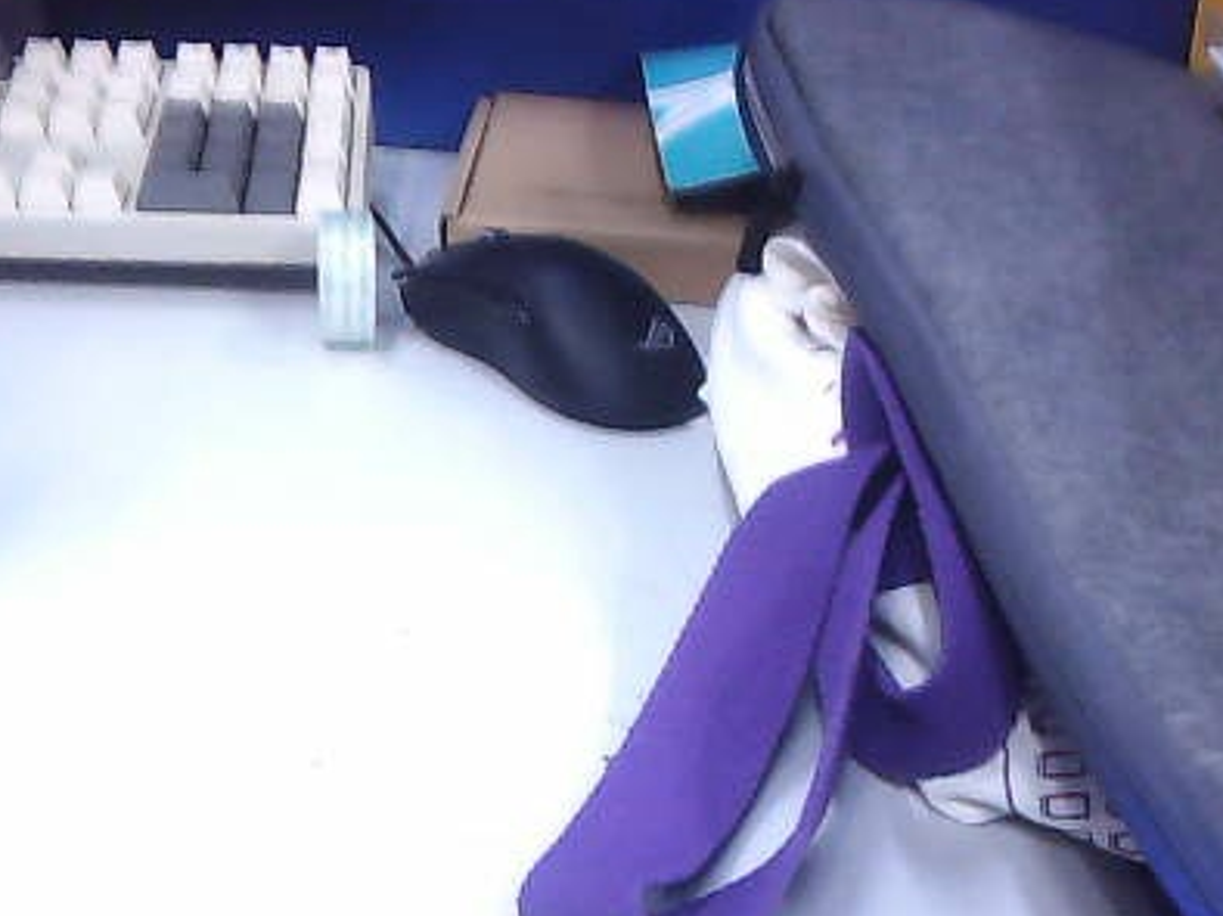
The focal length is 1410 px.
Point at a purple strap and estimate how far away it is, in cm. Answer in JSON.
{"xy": [780, 625], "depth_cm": 33.1}
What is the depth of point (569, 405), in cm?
46.9
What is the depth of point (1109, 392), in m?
0.317
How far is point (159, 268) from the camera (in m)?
0.542
